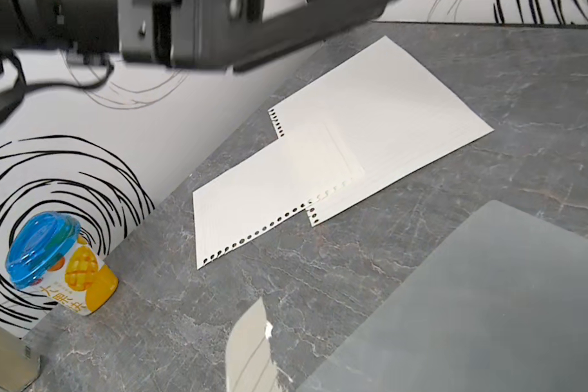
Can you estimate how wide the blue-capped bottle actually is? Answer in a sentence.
I'd say 3.5 in.
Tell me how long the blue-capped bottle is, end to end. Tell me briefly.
Best guess, 4.9 in.
